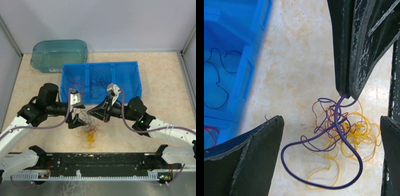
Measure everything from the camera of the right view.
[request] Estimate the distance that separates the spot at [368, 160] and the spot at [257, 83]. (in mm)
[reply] They're about 267 millimetres apart.
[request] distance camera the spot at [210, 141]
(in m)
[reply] 0.357 metres.
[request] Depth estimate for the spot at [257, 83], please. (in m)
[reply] That's 0.380 metres.
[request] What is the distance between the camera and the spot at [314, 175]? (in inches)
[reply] Somewhere near 12.7 inches.
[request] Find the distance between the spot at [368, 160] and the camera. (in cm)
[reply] Approximately 31.7 centimetres.
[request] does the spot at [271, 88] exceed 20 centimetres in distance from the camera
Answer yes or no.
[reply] yes
